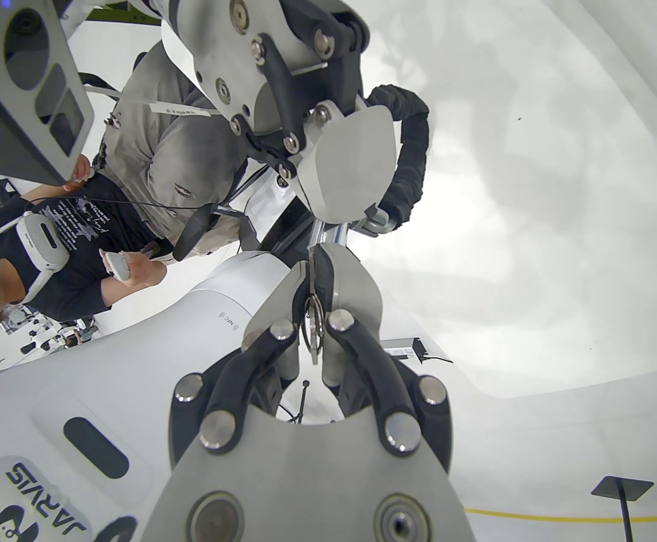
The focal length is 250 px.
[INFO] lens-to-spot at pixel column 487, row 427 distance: 148 cm
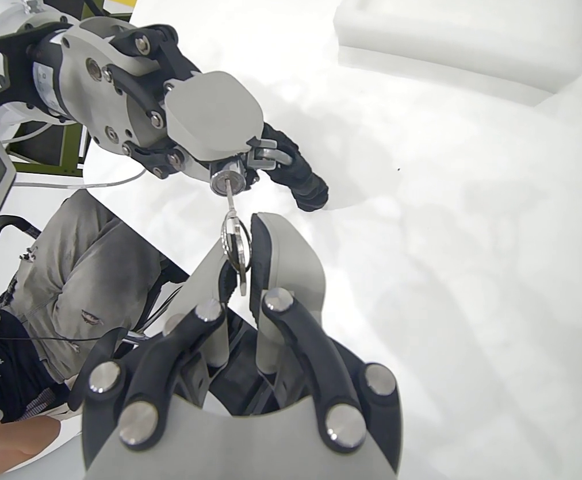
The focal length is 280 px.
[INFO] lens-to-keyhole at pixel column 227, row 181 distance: 14 cm
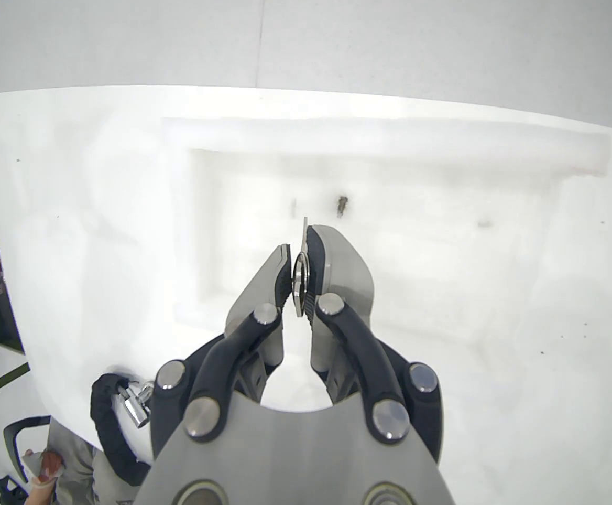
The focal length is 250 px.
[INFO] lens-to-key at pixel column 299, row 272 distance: 11 cm
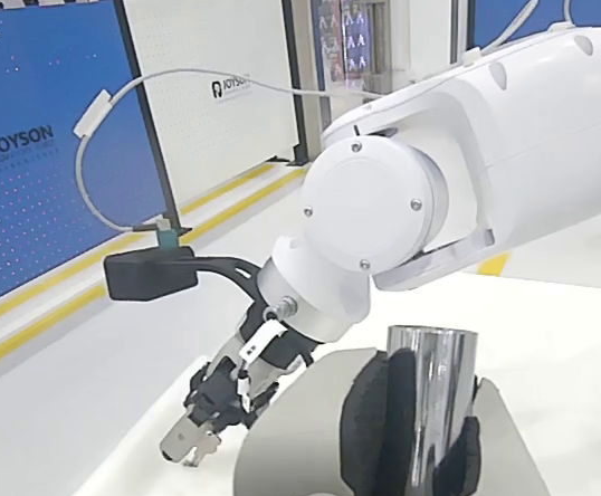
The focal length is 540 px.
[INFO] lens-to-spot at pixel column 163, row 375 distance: 180 cm
